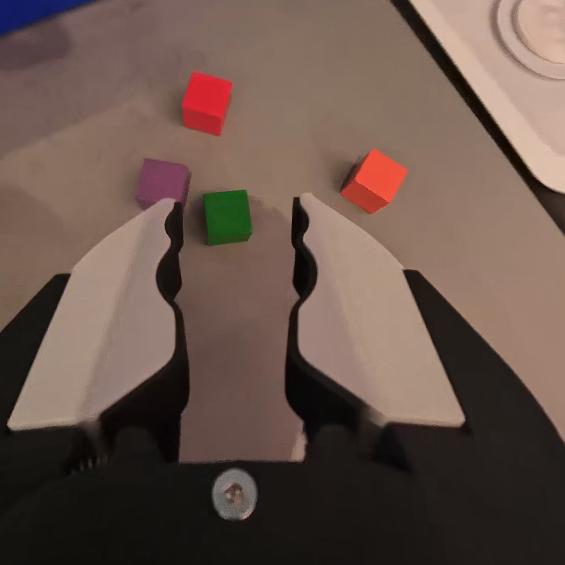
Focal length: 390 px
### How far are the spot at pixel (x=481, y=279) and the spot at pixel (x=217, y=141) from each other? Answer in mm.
Approximately 190 millimetres.

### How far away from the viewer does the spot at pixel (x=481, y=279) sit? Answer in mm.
Approximately 264 millimetres.

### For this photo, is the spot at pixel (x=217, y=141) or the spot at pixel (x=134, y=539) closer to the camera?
The spot at pixel (x=134, y=539).

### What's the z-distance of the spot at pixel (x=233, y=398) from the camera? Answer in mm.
Approximately 225 millimetres.

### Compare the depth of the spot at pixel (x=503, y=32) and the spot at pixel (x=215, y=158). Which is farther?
The spot at pixel (x=503, y=32).

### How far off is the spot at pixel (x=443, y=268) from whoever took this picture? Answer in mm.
Approximately 260 millimetres.

